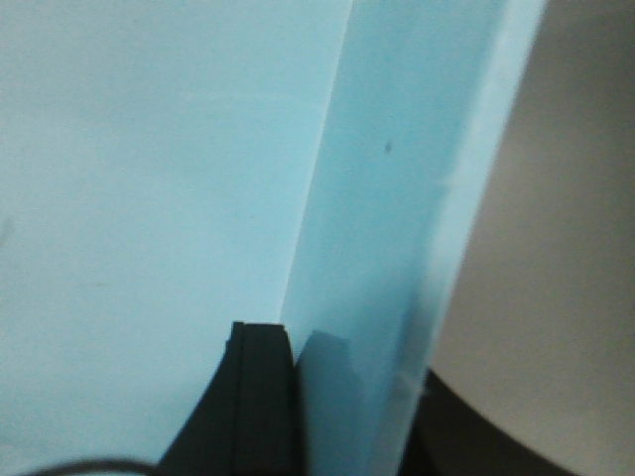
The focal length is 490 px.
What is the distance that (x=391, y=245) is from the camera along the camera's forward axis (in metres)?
0.075

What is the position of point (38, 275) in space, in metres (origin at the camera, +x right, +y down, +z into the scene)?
(-0.090, 0.017, 0.162)

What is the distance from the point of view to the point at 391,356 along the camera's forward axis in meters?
0.066

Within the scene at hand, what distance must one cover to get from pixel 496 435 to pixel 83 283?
13.9cm

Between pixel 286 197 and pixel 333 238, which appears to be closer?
pixel 333 238

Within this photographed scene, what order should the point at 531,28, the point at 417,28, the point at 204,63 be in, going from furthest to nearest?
1. the point at 204,63
2. the point at 417,28
3. the point at 531,28

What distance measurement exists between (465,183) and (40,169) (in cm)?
14.0

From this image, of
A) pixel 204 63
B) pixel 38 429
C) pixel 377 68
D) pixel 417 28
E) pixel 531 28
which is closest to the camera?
pixel 531 28

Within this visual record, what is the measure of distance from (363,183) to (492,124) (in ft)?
0.139

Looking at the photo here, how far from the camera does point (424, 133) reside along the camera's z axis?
72 millimetres

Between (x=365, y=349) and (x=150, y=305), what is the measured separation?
115 millimetres

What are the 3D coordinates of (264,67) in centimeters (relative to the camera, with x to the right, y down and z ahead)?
(-1.6, -4.9, 15.5)

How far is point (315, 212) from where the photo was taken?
0.483 ft

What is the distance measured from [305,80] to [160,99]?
4.6cm

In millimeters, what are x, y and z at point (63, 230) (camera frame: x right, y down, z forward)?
(-81, 3, 159)

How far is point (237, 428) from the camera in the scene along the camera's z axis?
0.075m

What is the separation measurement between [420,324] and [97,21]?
5.36 inches

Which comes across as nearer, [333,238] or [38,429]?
[333,238]

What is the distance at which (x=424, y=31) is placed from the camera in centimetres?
8.1

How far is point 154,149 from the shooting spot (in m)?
0.156

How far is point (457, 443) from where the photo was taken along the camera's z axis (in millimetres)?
69

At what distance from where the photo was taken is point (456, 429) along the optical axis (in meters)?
0.072

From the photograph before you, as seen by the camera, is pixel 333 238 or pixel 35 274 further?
pixel 35 274
